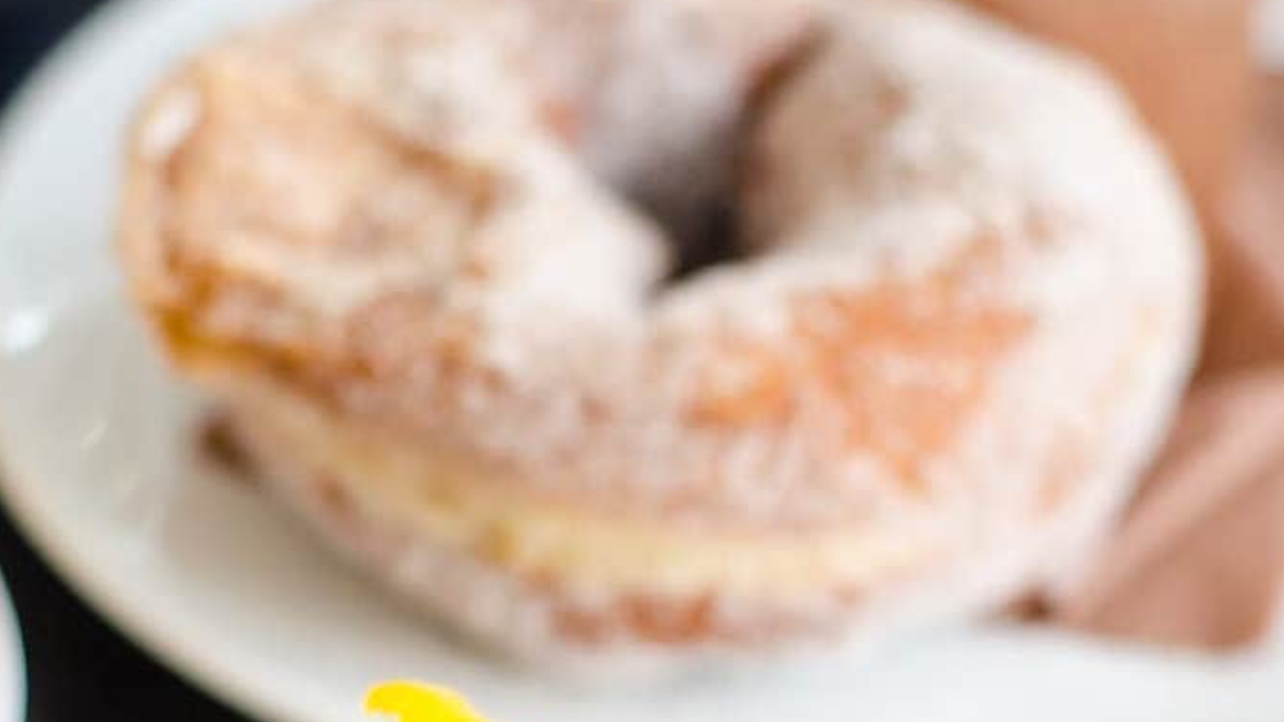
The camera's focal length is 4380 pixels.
pixel (936, 214) depth (centimeters): 43.9
the powdered sugar donut at (667, 288) observed depth (centimeters): 46.2
pixel (888, 343) to the powdered sugar donut at (667, 288) straight line (centimeters): 4.3
pixel (888, 343) observed depth (centimeters): 42.6
pixel (936, 214) to pixel (467, 557) dist (centimeters): 5.9
